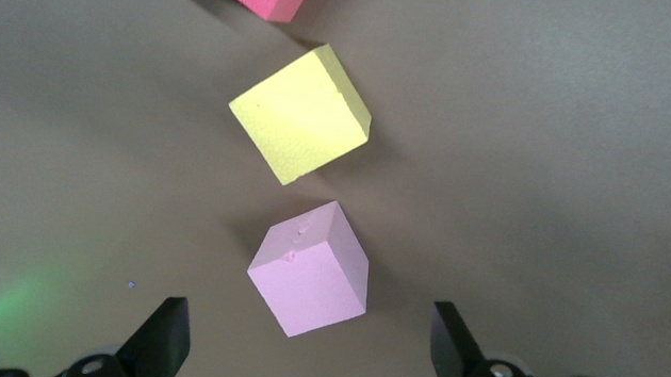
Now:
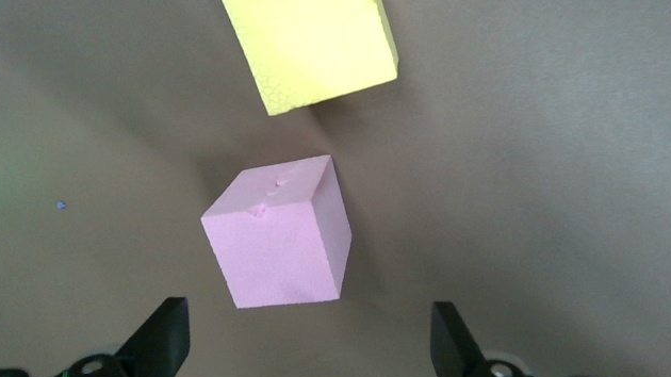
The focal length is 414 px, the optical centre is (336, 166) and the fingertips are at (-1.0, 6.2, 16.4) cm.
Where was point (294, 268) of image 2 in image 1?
[325, 296]
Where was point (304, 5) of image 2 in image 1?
[291, 106]
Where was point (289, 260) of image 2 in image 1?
[320, 289]
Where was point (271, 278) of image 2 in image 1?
[309, 307]
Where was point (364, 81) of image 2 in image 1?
[346, 147]
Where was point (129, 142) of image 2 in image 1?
[177, 223]
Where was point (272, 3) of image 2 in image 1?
[269, 108]
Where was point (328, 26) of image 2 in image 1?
[311, 116]
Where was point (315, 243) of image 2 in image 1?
[338, 272]
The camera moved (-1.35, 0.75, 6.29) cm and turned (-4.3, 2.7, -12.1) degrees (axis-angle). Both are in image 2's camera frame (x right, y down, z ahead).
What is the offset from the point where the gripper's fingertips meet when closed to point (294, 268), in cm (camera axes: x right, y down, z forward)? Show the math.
Match in image 1: (325, 296)
Lens distortion: small
Without the rotation = (325, 296) rotated by (4.3, -2.7, 12.1) degrees = (283, 256)
Disparity in y = 256 - 268 = -12 px
Pixels from centre = 256 - 166 = 90 px
Depth = (focal length * move down - pixels from centre * move ahead) / disparity = (414 * 0.75 - 90 * 6.29) / (-12) = (310.5 - 566.1) / (-12) = -255.6 / (-12) = 21.3 cm
Right of the camera = (x - centre x) * depth / focal length = (294 - 336) * 21.3 / 414 = -2.2 cm
Down from the camera = (y - centre y) * depth / focal length = (268 - 166) * 21.3 / 414 = 5.2 cm
From the fingertips = (right, down, depth) - fingertips = (-2.2, 5.2, 21.3) - (-1.0, 6.2, 16.4) = (-1.2, -1.0, 4.9) cm
Between the fingers? no
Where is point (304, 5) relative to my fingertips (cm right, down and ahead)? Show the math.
Match in image 1: (291, 106)
Lens distortion: small
Without the rotation = (291, 106) rotated by (4.3, -2.7, 12.1) degrees = (288, 63)
Disparity in y = 63 - 5 = 58 px
Pixels from centre = 63 - 166 = -103 px
Depth = (focal length * move down - pixels from centre * move ahead) / disparity = (414 * 0.75 - (-103) * 6.29) / 58 = (310.5 - (-647.87)) / 58 = 958.37 / 58 = 16.5 cm
Right of the camera = (x - centre x) * depth / focal length = (304 - 336) * 16.5 / 414 = -1.3 cm
Down from the camera = (y - centre y) * depth / focal length = (5 - 166) * 16.5 / 414 = -6.4 cm
From the fingertips = (right, down, depth) - fingertips = (-1.3, -6.4, 16.5) - (-1.0, 6.2, 16.4) = (-0.3, -12.6, 0.1) cm
Between the fingers? no
